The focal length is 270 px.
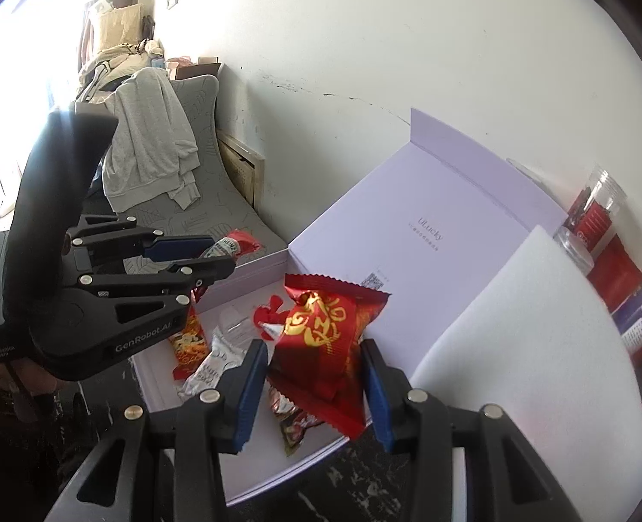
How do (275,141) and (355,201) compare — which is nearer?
(355,201)

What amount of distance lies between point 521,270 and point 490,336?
60 mm

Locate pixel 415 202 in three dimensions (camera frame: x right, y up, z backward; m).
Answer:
(0.111, 0.069, -0.292)

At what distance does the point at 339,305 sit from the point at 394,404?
0.165ft

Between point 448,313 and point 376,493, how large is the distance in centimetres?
21.2

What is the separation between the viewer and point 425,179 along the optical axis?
0.977ft

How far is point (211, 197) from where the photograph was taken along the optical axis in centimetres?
84.1

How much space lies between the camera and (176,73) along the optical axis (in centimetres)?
66.4

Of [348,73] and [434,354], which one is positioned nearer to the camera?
[434,354]

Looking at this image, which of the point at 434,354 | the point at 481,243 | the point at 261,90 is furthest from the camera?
the point at 261,90

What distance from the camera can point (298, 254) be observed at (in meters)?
0.327

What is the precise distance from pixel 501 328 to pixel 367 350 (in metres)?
0.132

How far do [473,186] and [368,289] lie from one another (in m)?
0.241

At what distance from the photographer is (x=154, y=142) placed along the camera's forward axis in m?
0.633

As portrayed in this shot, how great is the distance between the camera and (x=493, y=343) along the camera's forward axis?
16.8 centimetres

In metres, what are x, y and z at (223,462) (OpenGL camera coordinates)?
(-0.097, -0.202, -0.195)

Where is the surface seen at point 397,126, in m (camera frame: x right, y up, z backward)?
(0.138, 0.244, -0.420)

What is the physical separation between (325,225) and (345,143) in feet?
0.972

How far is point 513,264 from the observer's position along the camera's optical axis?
148 mm

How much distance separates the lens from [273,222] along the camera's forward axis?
921 mm

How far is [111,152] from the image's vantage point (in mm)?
532

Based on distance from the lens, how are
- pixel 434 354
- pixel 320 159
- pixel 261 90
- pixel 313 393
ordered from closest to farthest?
pixel 313 393 → pixel 434 354 → pixel 320 159 → pixel 261 90

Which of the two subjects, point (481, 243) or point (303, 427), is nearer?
point (303, 427)
